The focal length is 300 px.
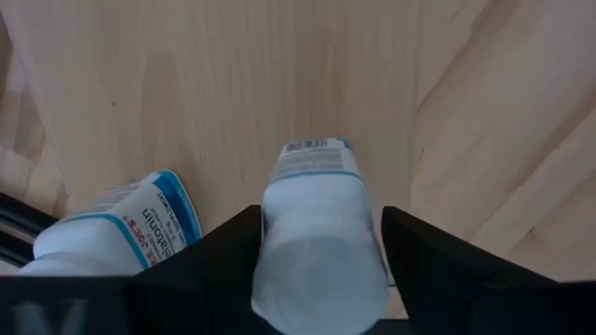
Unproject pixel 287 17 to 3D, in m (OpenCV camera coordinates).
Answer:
(-0.006, -0.069, 0.136)

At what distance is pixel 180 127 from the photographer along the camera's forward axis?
157 mm

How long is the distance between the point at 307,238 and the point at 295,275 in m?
0.011

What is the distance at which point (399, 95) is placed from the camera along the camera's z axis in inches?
5.73

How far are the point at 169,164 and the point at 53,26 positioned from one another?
0.083 metres

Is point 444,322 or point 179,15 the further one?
point 179,15

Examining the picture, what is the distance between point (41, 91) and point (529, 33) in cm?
36.1

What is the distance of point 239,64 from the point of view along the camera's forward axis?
144mm

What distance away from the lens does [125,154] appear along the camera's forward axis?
164mm

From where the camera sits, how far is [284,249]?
84 mm

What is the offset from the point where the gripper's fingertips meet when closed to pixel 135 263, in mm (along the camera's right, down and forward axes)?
(-78, 20, 14)

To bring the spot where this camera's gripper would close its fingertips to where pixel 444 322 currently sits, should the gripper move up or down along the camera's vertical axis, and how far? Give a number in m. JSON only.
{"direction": "down", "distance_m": 0.017}

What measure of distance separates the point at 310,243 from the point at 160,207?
3.74 inches

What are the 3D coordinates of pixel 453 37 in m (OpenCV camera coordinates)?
(0.137, -0.118, 0.266)

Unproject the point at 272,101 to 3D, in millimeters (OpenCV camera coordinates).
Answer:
(-14, -34, 150)

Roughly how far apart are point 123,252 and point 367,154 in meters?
0.120

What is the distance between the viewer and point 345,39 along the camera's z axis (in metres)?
0.138

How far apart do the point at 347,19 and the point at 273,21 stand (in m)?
0.034

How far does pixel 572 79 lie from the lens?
0.894 ft

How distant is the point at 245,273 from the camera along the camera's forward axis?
0.268 feet

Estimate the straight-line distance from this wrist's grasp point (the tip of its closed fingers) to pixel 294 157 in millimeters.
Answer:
31

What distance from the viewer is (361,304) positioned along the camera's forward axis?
0.273 ft

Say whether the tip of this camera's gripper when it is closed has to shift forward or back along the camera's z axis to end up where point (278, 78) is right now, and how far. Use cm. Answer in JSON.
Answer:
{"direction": "forward", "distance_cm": 3.6}

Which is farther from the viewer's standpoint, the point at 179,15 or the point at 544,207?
the point at 544,207

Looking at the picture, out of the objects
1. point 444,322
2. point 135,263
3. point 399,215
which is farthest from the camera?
point 135,263

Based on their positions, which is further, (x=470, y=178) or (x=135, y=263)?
(x=470, y=178)

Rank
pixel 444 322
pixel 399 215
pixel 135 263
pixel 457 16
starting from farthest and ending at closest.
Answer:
pixel 457 16 → pixel 135 263 → pixel 399 215 → pixel 444 322
